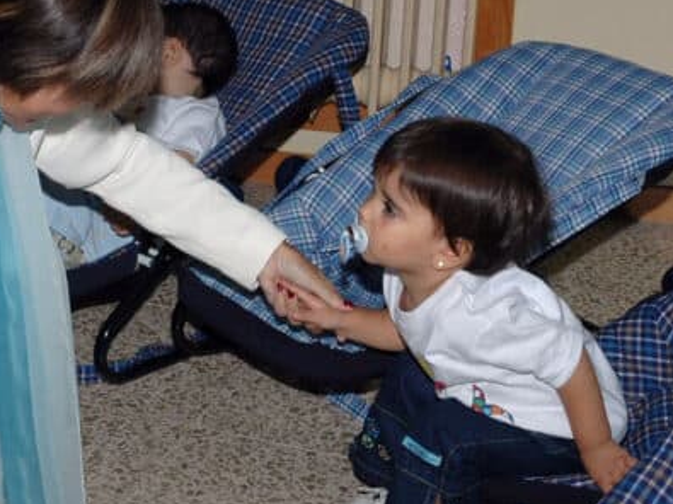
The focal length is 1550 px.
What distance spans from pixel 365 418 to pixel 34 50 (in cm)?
96

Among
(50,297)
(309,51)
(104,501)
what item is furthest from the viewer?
(309,51)

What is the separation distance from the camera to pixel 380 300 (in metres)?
2.53

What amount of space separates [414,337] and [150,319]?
1031 mm

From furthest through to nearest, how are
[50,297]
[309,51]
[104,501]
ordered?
[309,51]
[104,501]
[50,297]

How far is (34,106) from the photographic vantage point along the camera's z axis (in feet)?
5.94

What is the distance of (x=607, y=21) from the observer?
3519 mm

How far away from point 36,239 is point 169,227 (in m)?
0.26

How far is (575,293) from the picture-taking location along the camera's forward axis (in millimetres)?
3224

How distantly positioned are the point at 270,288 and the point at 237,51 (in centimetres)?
95

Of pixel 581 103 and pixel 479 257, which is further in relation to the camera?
pixel 581 103

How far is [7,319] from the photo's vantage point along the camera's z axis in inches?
78.7

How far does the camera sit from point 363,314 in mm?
2216

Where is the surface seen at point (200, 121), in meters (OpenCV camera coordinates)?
(-0.26, -0.25, 2.94)

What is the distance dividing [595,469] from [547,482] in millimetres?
70

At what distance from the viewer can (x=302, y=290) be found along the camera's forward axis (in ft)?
7.26

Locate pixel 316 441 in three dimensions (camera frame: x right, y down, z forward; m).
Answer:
(-0.04, 0.32, 2.65)

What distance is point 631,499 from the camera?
1875 millimetres

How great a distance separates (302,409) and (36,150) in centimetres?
83

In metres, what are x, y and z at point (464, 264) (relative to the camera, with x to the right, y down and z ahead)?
(0.17, 0.02, 2.09)

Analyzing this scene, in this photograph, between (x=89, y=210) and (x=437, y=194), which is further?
(x=89, y=210)

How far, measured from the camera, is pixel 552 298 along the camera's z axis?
2066mm

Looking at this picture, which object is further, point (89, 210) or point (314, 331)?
point (89, 210)
